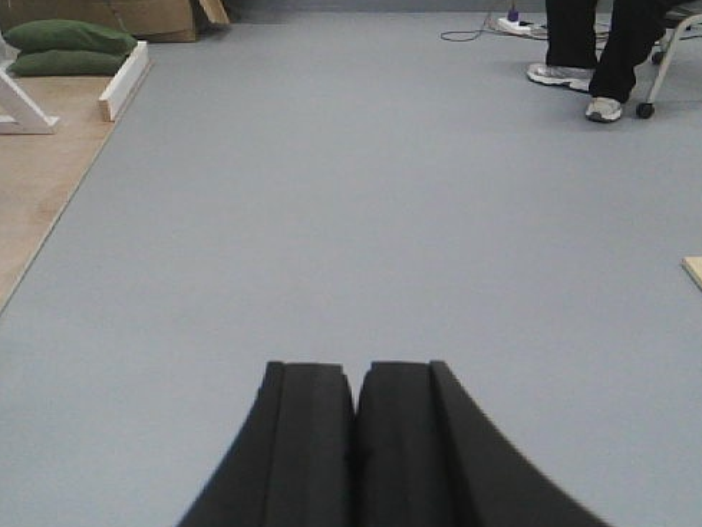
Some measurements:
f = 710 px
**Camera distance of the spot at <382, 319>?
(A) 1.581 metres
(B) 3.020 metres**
(A) 1.581 metres

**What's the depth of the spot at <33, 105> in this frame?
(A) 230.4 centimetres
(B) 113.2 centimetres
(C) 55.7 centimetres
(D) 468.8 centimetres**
(A) 230.4 centimetres

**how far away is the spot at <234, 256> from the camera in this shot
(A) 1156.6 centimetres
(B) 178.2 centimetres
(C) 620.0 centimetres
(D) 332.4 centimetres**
(B) 178.2 centimetres

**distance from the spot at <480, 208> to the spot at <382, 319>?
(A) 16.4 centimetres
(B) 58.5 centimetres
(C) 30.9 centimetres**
(B) 58.5 centimetres

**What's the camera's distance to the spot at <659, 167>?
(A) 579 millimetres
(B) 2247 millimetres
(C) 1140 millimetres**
(B) 2247 millimetres

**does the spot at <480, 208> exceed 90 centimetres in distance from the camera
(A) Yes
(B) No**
(A) Yes

